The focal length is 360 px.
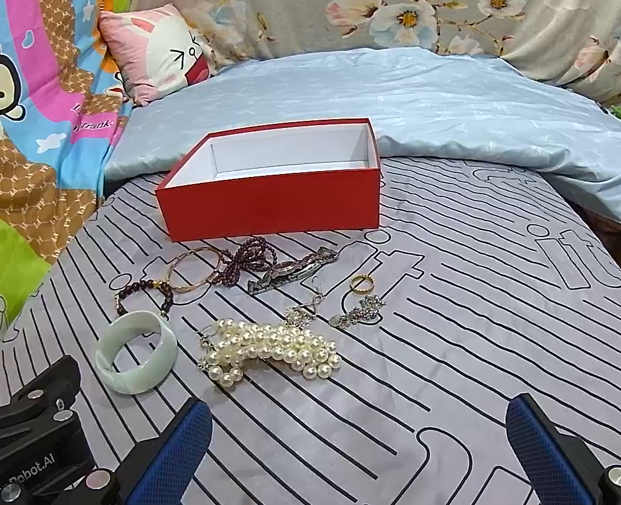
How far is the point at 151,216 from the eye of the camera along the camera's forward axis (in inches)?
17.43

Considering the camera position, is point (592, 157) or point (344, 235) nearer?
point (344, 235)

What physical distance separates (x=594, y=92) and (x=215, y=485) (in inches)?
55.28

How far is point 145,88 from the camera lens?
35.77 inches

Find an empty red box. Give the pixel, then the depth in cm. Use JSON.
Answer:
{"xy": [273, 196], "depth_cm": 35.0}

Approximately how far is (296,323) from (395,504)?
15.2cm

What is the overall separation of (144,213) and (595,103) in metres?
1.28

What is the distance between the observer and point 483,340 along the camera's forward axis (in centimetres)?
23.8

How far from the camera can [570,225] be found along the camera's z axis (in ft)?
1.14

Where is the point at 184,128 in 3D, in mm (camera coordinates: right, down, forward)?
(-238, -235, 630)

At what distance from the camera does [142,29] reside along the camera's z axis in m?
0.85

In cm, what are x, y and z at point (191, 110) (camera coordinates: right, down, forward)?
(-27.0, -32.0, 74.4)

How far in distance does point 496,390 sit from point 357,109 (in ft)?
1.76

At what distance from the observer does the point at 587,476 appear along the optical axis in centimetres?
5.2

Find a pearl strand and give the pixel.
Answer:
(273,352)

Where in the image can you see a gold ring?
[362, 282]

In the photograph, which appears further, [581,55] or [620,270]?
[581,55]

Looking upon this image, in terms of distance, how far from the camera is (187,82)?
102.3 cm

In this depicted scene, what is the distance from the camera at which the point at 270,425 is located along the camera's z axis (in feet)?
0.68

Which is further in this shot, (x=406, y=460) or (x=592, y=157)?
(x=592, y=157)

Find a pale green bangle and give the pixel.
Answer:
[137, 352]
